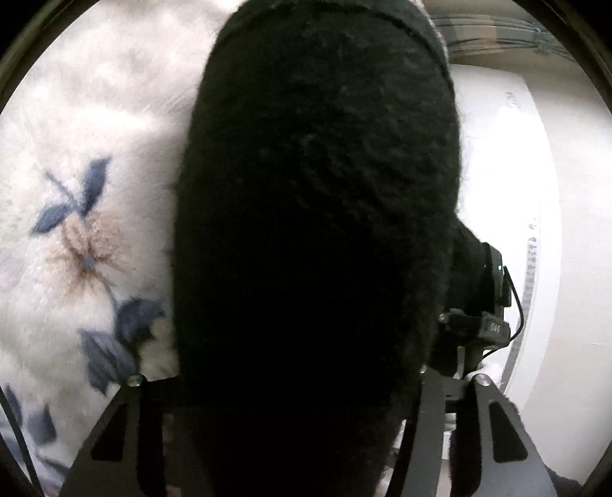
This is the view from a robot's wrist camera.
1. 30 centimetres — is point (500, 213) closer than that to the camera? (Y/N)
N.
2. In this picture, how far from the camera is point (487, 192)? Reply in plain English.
Approximately 63.4 centimetres.
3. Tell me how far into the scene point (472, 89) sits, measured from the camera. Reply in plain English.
Roughly 64.2 centimetres.
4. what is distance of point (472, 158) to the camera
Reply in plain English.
Depth: 66.4 centimetres.
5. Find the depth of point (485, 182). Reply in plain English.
That's 63.8 centimetres.
